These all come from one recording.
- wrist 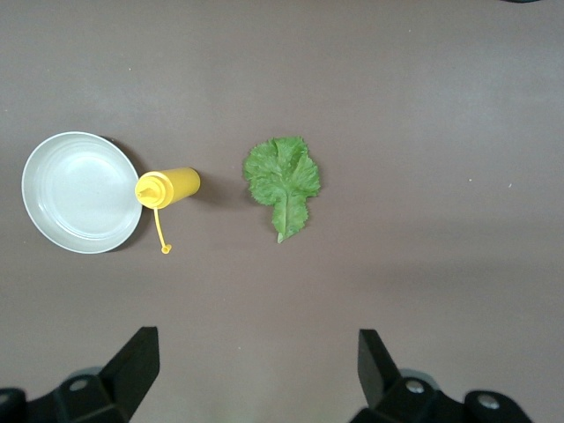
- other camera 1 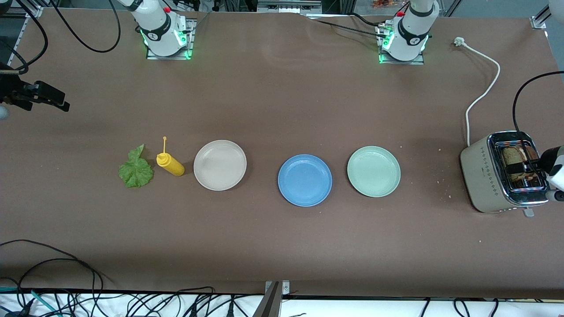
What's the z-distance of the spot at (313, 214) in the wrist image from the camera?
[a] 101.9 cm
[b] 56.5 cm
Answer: b
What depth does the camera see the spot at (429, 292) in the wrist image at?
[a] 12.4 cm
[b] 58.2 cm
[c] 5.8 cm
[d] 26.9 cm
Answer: b
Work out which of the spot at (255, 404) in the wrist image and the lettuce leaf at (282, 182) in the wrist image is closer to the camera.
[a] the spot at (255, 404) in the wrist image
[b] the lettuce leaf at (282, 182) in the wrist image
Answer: b
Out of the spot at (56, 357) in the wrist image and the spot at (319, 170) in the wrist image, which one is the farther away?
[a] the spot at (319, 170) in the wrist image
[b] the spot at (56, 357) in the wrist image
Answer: b
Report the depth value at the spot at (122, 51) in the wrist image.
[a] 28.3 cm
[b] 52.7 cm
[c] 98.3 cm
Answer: b
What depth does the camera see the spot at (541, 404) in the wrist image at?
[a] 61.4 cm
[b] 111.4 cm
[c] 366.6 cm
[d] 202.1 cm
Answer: a
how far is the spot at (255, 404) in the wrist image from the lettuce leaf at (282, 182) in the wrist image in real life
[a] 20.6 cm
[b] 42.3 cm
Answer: b
